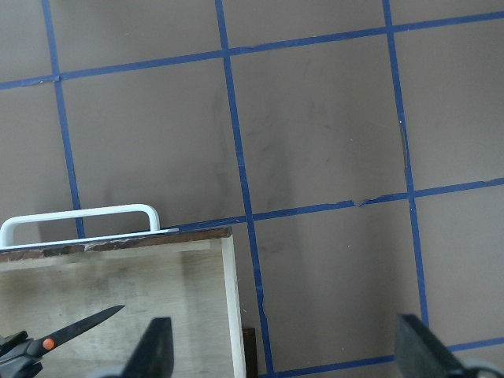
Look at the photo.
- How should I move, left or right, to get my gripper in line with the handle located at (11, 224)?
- left
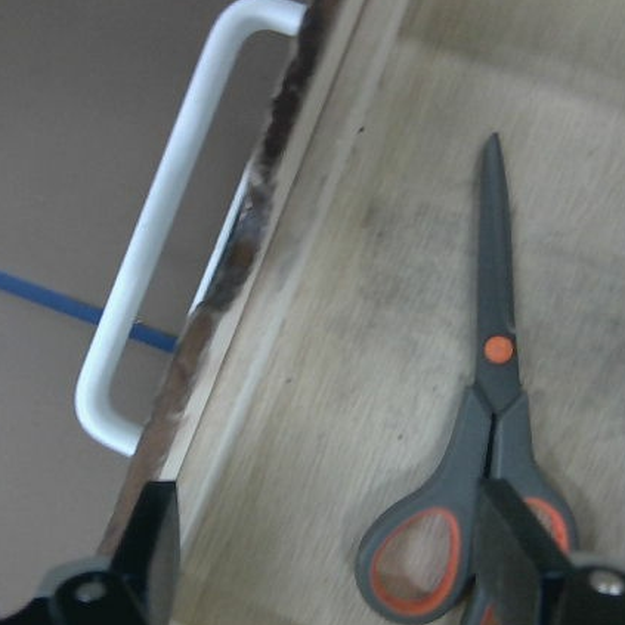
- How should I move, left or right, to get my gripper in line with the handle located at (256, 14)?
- left
